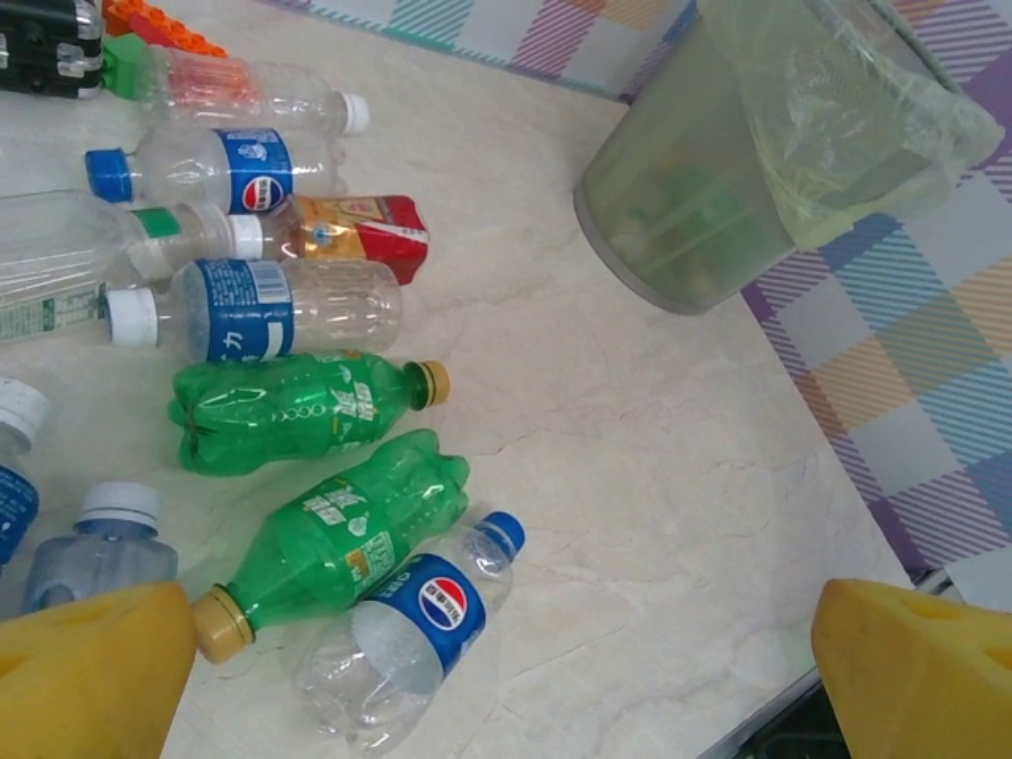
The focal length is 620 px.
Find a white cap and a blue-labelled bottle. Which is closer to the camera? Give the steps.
White cap: pixel (132, 307), depth ≈ 31.6 cm
Blue-labelled bottle: pixel (237, 169), depth ≈ 39.0 cm
Comparison: 31.6 < 39.0
Closer to the camera: white cap
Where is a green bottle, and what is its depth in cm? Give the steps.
Pixel: (324, 549)
Edges: (298, 498), (358, 596)
Apparent span = √((358 - 298)² + (596 - 498)²) = 115 px
True span ≈ 5.7 cm
Depth = focal length · true span / apparent span = 620 · 5.7 / 115 = 30.7 cm
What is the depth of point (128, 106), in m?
0.431
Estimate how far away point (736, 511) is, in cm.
55.5
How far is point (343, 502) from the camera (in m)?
0.309
